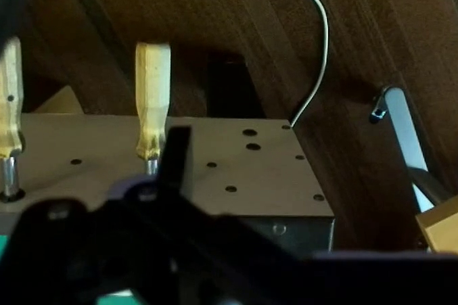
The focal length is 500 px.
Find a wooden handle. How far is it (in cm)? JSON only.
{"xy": [153, 52], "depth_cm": 48.9}
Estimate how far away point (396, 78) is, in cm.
145.7
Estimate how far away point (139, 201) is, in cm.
11.2
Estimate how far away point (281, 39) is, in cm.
139.5
